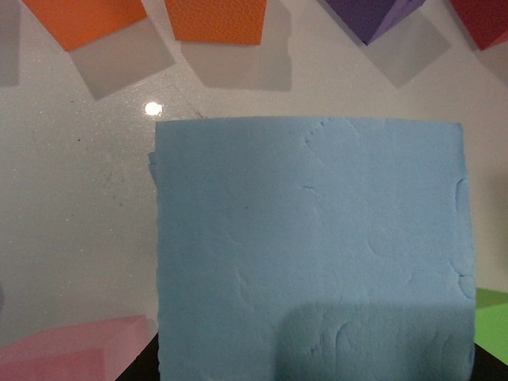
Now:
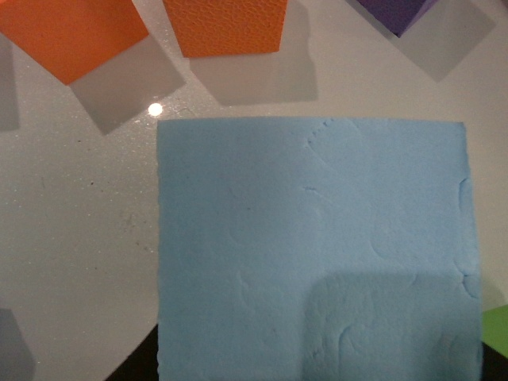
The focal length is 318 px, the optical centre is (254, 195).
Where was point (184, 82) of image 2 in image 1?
[174, 62]
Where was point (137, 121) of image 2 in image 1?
[127, 91]
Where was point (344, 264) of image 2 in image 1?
moved
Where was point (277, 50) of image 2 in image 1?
[259, 43]
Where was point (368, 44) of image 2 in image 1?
[340, 48]
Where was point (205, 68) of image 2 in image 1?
[193, 52]
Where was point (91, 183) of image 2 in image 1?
[78, 141]
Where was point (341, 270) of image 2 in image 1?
moved
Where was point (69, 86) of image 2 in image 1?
[69, 53]
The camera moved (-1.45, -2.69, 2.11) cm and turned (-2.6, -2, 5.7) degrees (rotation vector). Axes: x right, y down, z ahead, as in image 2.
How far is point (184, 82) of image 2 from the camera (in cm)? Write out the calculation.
In image 1: (174, 62)
Lens distortion: small
With the camera's turn undone = (174, 62) rotated by (2.6, 2, -5.7) degrees = (171, 54)
Disparity in y = 54 - 82 = -28 px
Pixels from centre = 54 - 195 = -141 px
Depth = (focal length · move down - pixels from centre · move ahead) / disparity = (318 · (-2.69) - (-141) · 2.11) / (-28) = (-855.42 - (-297.51)) / (-28) = -557.91 / (-28) = 19.9 cm
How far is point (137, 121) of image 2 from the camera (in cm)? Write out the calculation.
In image 1: (127, 91)
Lens distortion: small
With the camera's turn undone = (127, 91) rotated by (2.6, 2, -5.7) degrees = (128, 89)
Disparity in y = 89 - 121 = -32 px
Pixels from centre = 89 - 195 = -106 px
Depth = (focal length · move down - pixels from centre · move ahead) / disparity = (318 · (-2.69) - (-106) · 2.11) / (-32) = (-855.42 - (-223.66)) / (-32) = -631.76 / (-32) = 19.7 cm
